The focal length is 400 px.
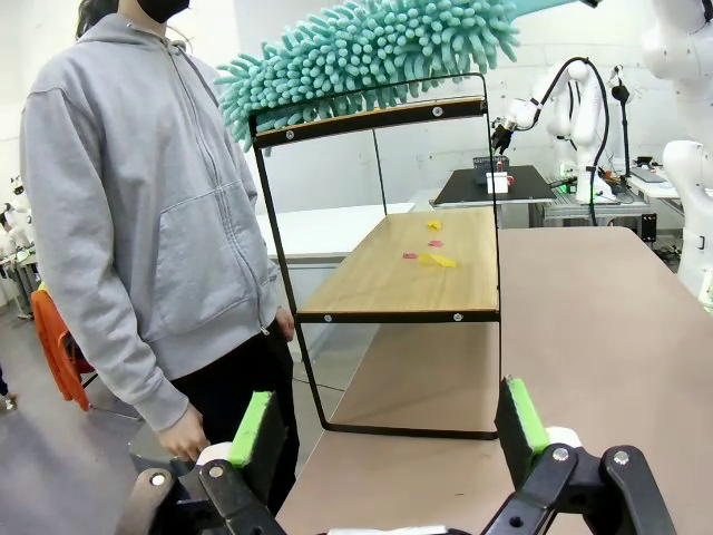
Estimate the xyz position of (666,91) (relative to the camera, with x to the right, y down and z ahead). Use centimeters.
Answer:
(268.5, -158.4, 249.8)

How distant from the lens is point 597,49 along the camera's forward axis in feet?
8.416

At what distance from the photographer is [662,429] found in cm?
33.5

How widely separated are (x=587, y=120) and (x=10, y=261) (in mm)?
4859

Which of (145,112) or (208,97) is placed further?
(208,97)

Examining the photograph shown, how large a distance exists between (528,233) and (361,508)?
34.29 inches

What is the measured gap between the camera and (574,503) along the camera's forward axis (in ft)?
0.275

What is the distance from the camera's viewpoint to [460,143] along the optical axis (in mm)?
3333

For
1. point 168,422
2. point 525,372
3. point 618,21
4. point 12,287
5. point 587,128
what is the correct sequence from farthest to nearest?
point 12,287 → point 618,21 → point 587,128 → point 168,422 → point 525,372

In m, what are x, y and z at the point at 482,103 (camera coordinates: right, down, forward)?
(0.095, -0.130, 0.278)

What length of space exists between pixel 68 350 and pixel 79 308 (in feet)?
5.842

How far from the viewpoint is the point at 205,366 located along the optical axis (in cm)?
64.8

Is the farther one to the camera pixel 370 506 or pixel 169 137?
pixel 169 137

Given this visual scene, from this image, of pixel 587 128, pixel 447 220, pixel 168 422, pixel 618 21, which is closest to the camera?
pixel 168 422

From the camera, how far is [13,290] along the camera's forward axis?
3.415 m

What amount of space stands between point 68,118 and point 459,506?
647 millimetres

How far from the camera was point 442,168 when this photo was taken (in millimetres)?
3427

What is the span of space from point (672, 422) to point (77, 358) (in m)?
2.402

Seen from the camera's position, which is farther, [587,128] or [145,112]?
[587,128]

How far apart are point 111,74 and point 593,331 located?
2.711 ft

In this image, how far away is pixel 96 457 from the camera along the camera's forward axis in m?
1.509

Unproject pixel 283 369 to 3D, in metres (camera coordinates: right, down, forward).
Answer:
(-0.159, 0.204, 0.842)

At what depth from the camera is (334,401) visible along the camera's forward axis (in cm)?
181.0
